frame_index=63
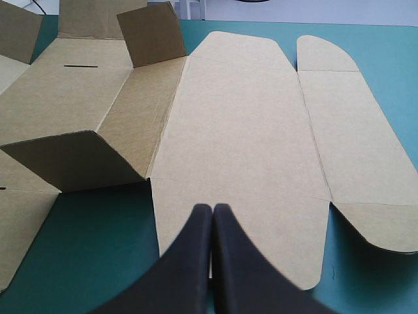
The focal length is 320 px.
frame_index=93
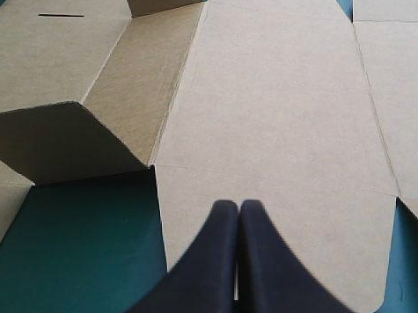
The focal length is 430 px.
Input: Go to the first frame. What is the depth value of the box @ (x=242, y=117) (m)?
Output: It's 0.405 metres away.
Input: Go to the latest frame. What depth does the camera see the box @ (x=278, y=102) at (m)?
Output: 0.381 metres from the camera.
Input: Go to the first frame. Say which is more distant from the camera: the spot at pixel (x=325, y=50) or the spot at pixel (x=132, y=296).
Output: The more distant is the spot at pixel (x=325, y=50).
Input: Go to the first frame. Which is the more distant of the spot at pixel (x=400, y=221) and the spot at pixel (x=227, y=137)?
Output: The farther one is the spot at pixel (x=227, y=137).
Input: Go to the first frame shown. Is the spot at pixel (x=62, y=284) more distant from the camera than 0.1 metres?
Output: Yes
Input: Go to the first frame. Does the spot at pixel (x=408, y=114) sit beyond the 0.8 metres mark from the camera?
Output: No
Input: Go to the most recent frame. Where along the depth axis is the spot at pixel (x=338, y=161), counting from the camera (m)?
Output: It's 0.332 metres away.
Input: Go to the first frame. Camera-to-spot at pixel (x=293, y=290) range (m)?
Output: The spot at pixel (x=293, y=290) sits about 0.068 metres away.
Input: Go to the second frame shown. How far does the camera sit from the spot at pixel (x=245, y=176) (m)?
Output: It's about 0.330 metres away.
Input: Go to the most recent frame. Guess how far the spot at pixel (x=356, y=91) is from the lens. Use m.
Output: 0.385 metres or so.
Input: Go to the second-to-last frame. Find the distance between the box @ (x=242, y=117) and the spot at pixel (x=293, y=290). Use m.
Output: 0.343 metres
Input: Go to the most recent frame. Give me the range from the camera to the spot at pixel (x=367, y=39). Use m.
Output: The depth is 0.447 metres.
